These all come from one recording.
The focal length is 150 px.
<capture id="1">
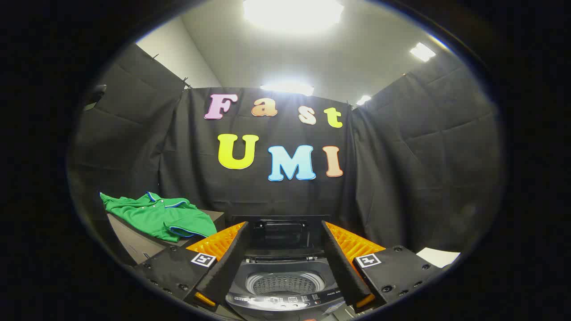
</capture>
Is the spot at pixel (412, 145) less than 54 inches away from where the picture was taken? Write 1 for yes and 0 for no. 1
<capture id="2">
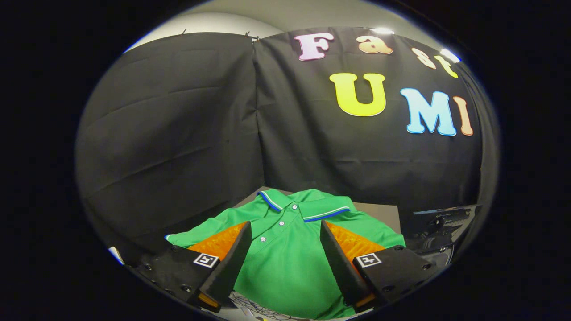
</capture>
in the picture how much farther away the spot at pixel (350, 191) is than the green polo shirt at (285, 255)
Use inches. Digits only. 26.0
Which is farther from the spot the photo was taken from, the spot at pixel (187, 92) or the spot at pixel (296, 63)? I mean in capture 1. spot at pixel (296, 63)
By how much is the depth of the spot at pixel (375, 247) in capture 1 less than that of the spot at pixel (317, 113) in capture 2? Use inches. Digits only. 27.3
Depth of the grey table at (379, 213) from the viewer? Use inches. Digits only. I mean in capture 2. 10.5
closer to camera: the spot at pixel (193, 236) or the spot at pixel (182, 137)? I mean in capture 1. spot at pixel (193, 236)
